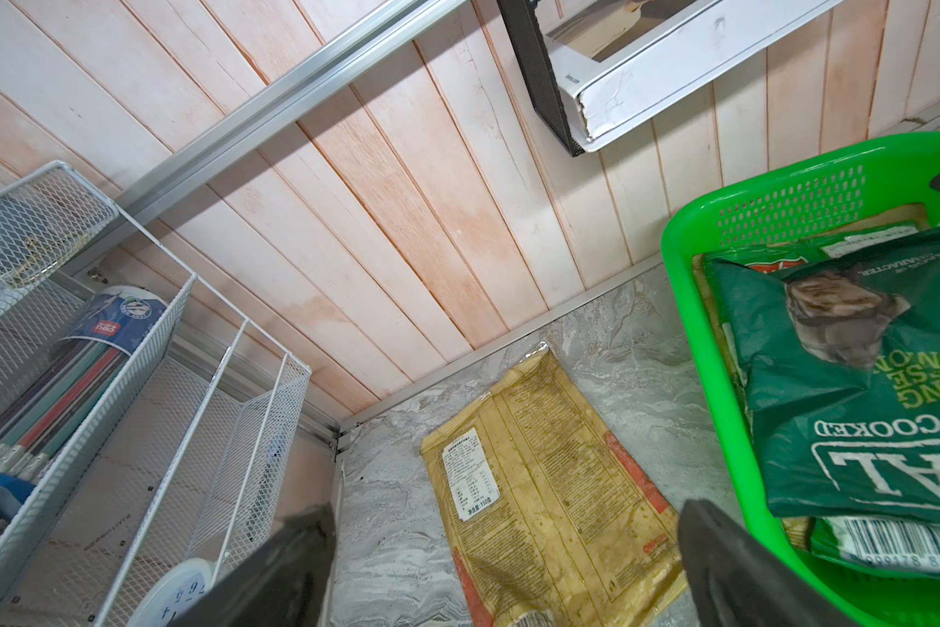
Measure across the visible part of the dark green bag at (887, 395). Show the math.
True size: about 20.2 cm
Opposite edges: (865, 248), (907, 519)
Size in the image = sqrt((907 - 865)^2 + (519 - 248)^2) = 274 px
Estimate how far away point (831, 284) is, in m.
0.309
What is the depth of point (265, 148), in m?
0.371
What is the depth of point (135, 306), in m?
0.358
